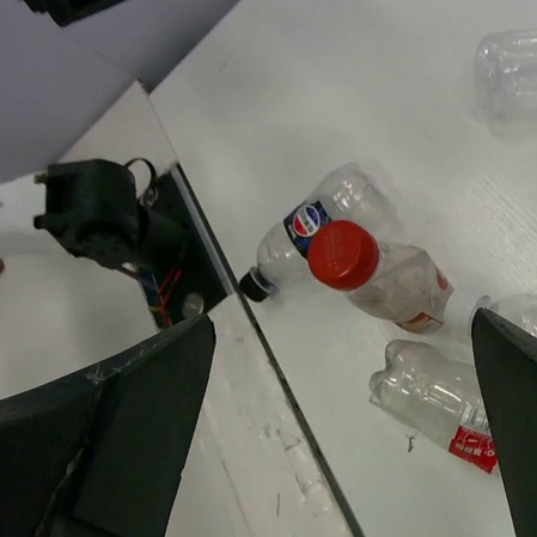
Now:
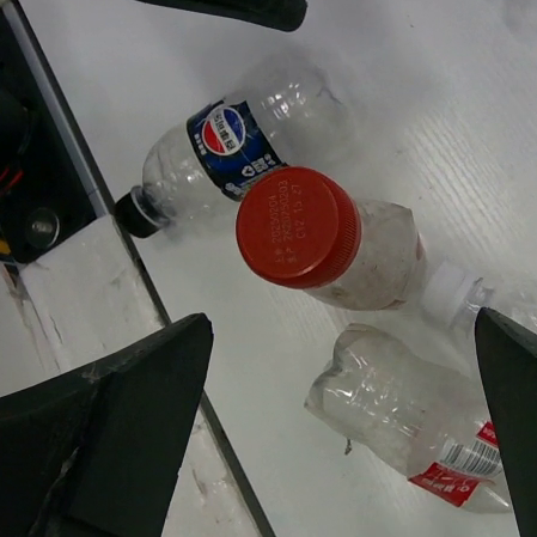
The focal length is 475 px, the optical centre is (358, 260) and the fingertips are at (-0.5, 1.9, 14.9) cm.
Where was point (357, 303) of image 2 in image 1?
[390, 309]
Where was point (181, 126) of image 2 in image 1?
[280, 222]
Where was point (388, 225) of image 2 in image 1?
[405, 255]
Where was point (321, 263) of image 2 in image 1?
[353, 268]
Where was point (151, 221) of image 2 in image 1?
[263, 289]
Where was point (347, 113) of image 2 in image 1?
[389, 200]
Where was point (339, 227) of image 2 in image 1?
[361, 246]
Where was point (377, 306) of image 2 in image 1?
[408, 316]
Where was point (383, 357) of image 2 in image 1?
[418, 355]
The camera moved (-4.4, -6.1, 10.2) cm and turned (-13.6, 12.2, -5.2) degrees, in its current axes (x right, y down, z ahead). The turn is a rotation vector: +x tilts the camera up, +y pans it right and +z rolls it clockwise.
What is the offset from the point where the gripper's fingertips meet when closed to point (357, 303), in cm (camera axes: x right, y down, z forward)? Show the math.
Same point in image 1: (390, 309)
Lens distortion: small
Corrected for the turn = (390, 309) rotated by (13.6, -12.2, 5.2) degrees = (288, 193)
Parallax in y = 193 - 303 = -110 px
Pixels from centre = 193 - 260 = -67 px
Depth = (focal length * move down - pixels from centre * move ahead) / parallax = (475 * (-6.1) - (-67) * 10.2) / (-110) = (-2897.5 - (-683.4)) / (-110) = -2214.1 / (-110) = 20.1 cm
Right of the camera = (x - centre x) * depth / focal length = (357 - 358) * 20.1 / 475 = 0.0 cm
Down from the camera = (y - centre y) * depth / focal length = (303 - 260) * 20.1 / 475 = 1.8 cm
Offset = (right, down, depth) - fingertips = (0.0, 1.8, 20.1) - (-0.5, 1.9, 14.9) = (0.5, -0.1, 5.2) cm
Between the fingers? no
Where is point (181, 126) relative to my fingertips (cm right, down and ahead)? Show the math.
Same point in image 1: (280, 222)
Lens distortion: small
Corrected for the turn = (280, 222) rotated by (13.6, -12.2, 5.2) degrees = (173, 85)
Parallax in y = 85 - 126 = -41 px
Pixels from centre = 85 - 260 = -175 px
Depth = (focal length * move down - pixels from centre * move ahead) / parallax = (475 * (-6.1) - (-175) * 10.2) / (-41) = (-2897.5 - (-1785)) / (-41) = -1112.5 / (-41) = 27.1 cm
Right of the camera: about -10.2 cm
Down from the camera: about -7.7 cm
Offset = (right, down, depth) - fingertips = (-10.2, -7.7, 27.1) - (-0.5, 1.9, 14.9) = (-9.7, -9.6, 12.2) cm
Between the fingers? no
